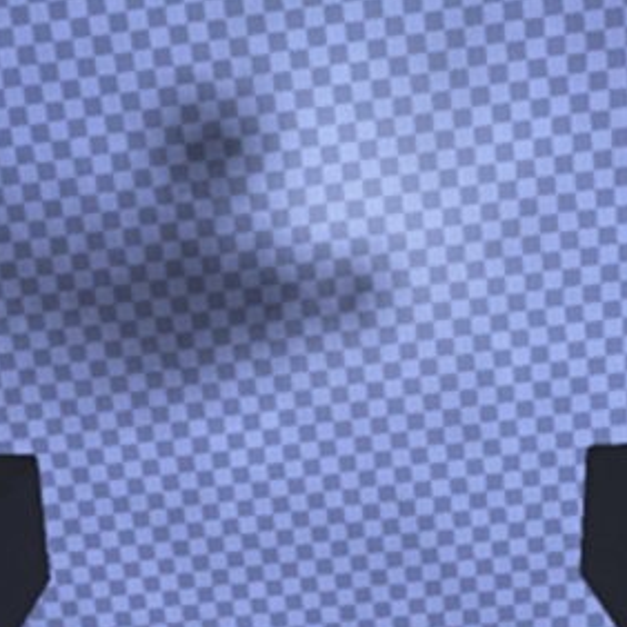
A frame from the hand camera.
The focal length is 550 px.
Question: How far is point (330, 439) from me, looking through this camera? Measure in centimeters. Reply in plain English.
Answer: The estimated depth of point (330, 439) from the camera is 29.0 centimeters.

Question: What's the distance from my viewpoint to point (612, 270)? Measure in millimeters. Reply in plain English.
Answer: Looking through the camera, point (612, 270) is about 273 millimeters away.

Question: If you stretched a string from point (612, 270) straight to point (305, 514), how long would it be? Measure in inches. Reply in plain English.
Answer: The direct distance between point (612, 270) and point (305, 514) works out to 7.7 inches.

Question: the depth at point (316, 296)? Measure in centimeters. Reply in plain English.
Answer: From where the picture was taken, point (316, 296) is about 27.3 centimeters away.

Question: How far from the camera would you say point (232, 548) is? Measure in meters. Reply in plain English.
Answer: From where the picture was taken, point (232, 548) is about 0.303 meters away.

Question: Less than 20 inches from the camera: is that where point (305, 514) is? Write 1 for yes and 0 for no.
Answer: 1

